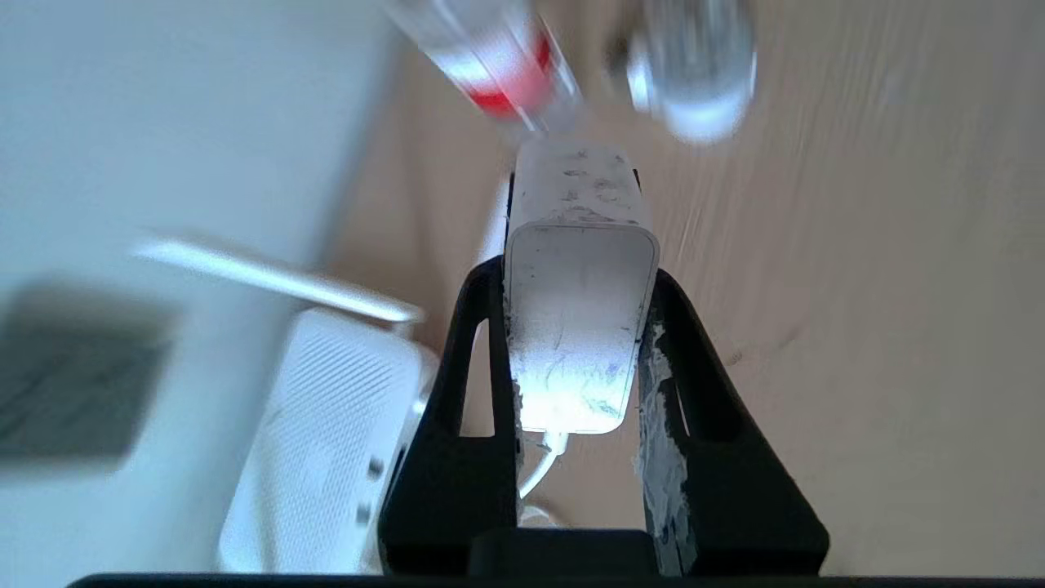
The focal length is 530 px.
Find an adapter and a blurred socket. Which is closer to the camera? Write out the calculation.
Adapter: pixel (578, 327), depth ≈ 11.5 cm
Blurred socket: pixel (73, 384), depth ≈ 32.5 cm
Comparison: 11.5 < 32.5
Closer: adapter
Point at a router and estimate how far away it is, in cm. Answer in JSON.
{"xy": [326, 440], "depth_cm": 37.5}
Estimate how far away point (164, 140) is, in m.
0.341
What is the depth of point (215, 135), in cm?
36.9
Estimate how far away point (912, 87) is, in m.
0.295
